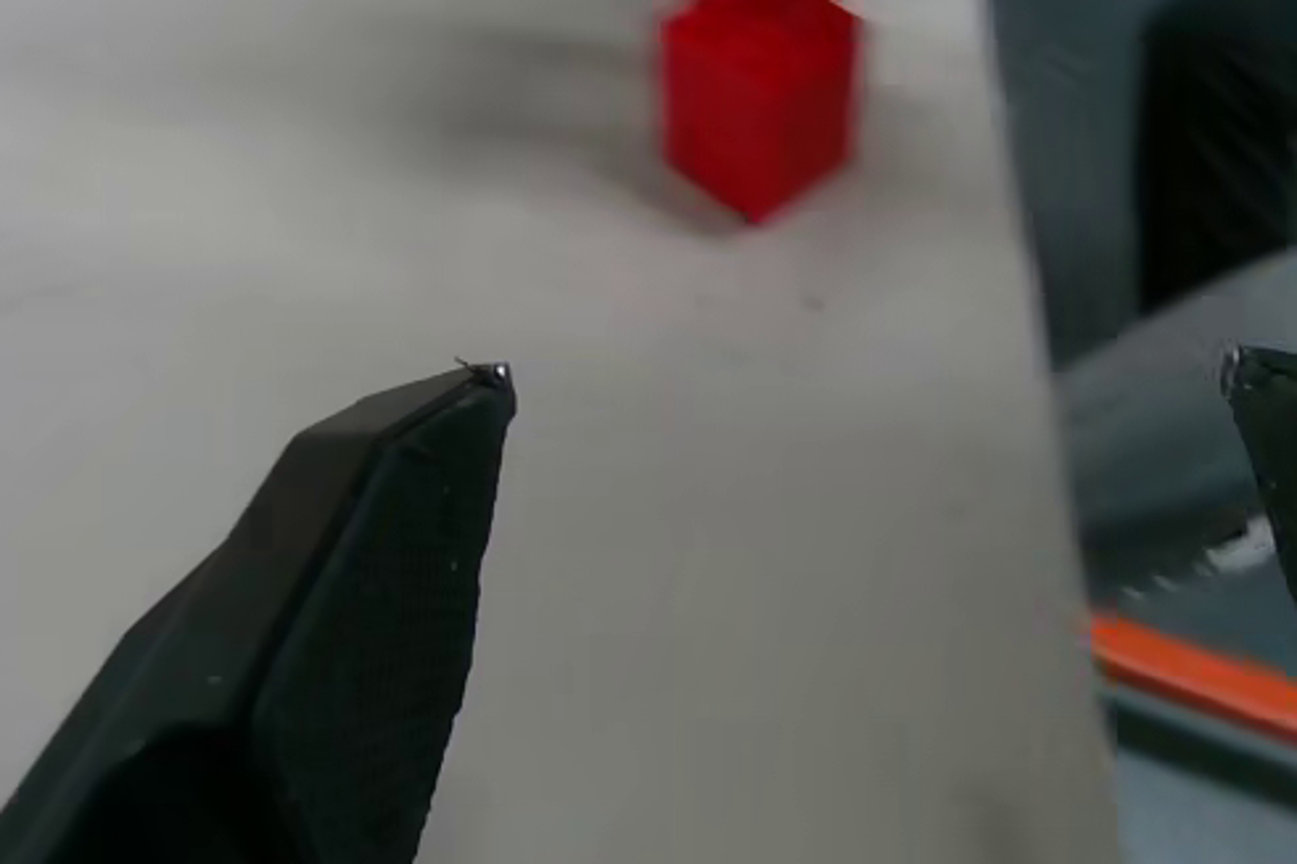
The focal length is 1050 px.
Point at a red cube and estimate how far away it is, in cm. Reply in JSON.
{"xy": [759, 54], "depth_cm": 19.5}
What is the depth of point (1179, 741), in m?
0.808
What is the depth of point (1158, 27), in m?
0.942
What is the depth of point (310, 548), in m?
0.065
